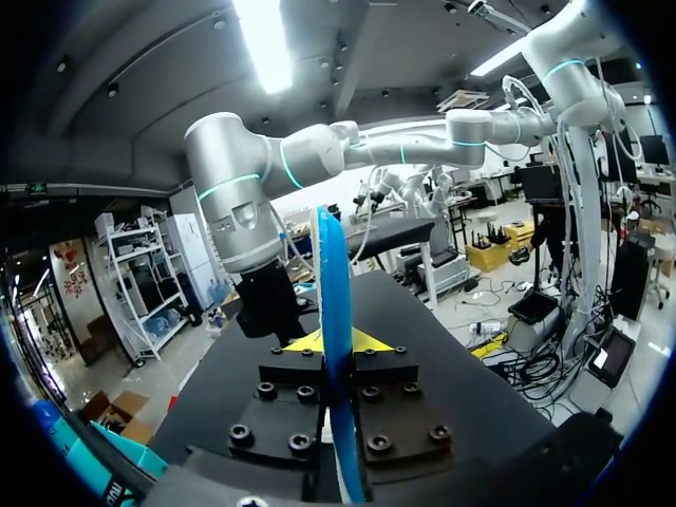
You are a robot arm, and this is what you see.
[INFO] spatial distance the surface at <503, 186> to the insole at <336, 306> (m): 6.90
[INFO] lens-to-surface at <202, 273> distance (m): 3.76
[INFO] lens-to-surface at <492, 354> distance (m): 0.93
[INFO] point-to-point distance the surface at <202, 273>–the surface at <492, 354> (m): 4.55
